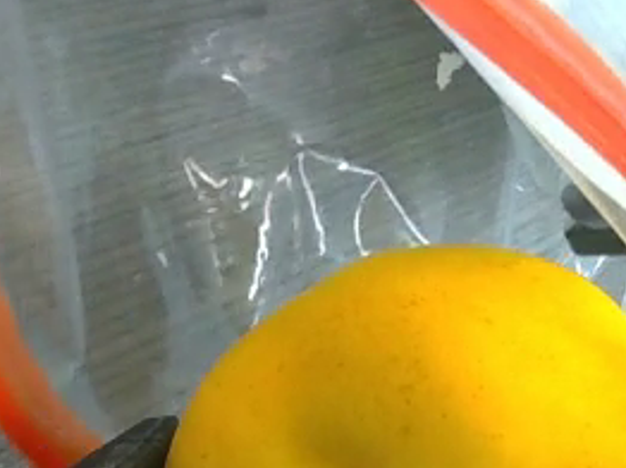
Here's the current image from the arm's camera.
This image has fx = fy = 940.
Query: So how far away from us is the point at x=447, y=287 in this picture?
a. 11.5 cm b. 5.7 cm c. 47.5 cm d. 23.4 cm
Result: a
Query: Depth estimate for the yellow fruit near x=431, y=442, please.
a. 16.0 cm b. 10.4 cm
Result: b
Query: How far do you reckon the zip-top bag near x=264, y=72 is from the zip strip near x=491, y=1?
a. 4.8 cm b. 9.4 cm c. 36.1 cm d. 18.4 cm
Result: b
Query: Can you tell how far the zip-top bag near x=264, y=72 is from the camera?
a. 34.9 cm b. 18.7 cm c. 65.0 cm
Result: b
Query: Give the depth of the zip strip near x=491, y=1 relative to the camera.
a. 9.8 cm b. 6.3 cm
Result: a
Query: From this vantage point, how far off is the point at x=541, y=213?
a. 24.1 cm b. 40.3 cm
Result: a
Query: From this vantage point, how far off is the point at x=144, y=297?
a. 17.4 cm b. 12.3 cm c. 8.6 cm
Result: a
